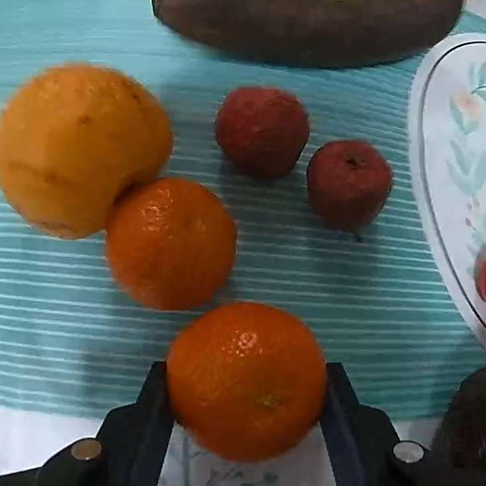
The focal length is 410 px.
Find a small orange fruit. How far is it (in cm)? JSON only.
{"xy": [244, 371], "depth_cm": 9.6}
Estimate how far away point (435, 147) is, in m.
0.163
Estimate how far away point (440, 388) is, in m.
0.151
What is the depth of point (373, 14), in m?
0.131
